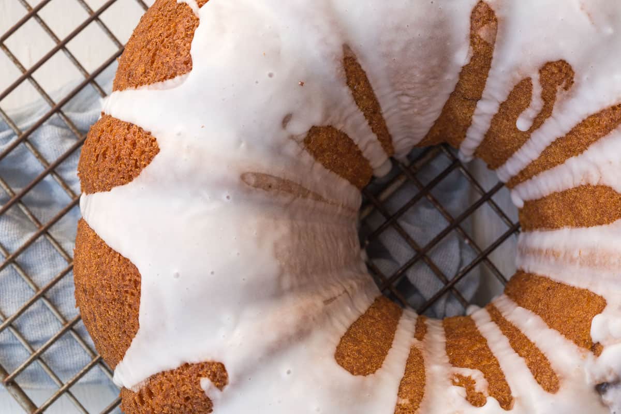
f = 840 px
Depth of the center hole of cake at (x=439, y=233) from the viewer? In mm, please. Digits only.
280

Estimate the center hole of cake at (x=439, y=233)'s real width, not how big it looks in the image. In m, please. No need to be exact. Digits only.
0.06

